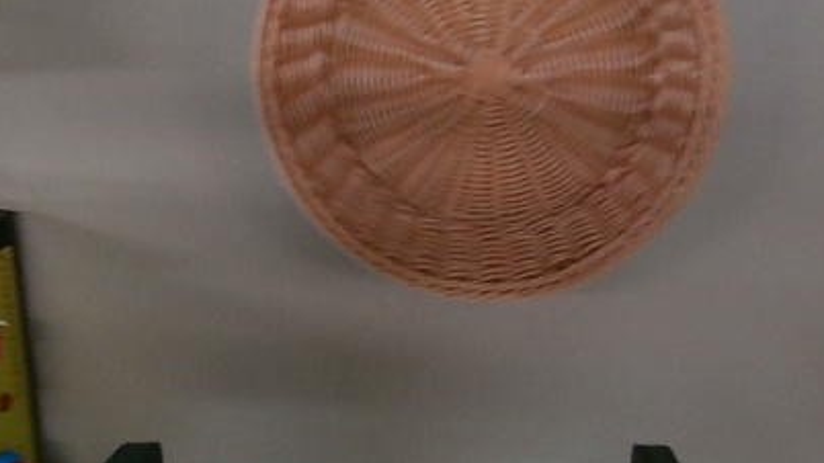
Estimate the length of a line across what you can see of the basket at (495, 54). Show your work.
True size ≈ 28.9 cm
Opposite edges: (257, 64), (728, 64)
Size in pixels = 728 − 257 = 471 px
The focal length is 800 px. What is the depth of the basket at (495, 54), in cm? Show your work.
Distance from the camera = focal length × true size / size in pixels = 800 × 28.9 / 471 = 49.1 cm
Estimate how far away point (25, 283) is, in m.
0.615
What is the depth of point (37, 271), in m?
0.611
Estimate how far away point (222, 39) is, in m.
0.549
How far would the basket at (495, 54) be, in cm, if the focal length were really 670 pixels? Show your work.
Distance from the camera = focal length × true size / size in pixels = 670 × 28.9 / 471 = 41.1 cm
